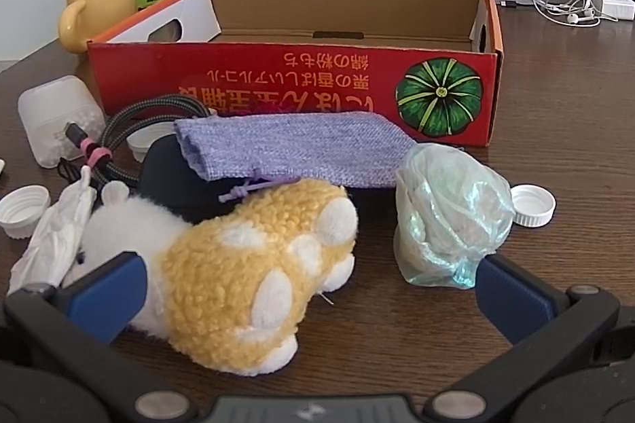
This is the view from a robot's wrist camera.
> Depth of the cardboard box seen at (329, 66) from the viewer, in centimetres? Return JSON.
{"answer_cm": 34.0}
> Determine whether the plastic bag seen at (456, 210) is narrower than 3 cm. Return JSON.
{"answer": false}
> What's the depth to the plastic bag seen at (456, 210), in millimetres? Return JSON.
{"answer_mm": 211}
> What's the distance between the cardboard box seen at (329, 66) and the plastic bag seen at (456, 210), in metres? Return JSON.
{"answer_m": 0.160}
